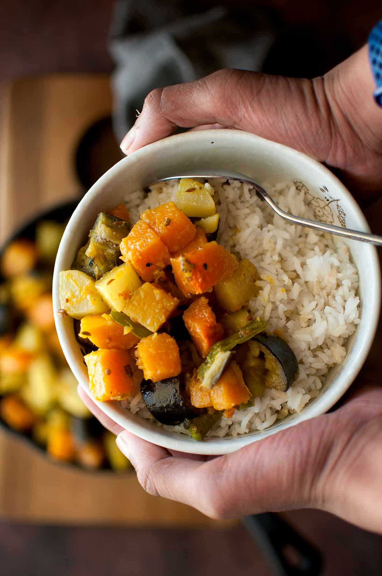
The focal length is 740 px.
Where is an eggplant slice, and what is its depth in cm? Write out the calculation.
Pixel: (276, 360)
Endpoints: (263, 332), (289, 387)
Span in the image = √((289 − 263)² + (387 − 332)²) = 61 px
Real span ≈ 2.8 cm
Depth = focal length × real span / span in the image = 740 × 2.8 / 61 = 34.0 cm
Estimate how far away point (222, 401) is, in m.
0.331
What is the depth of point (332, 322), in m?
0.355
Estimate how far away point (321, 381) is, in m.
0.361
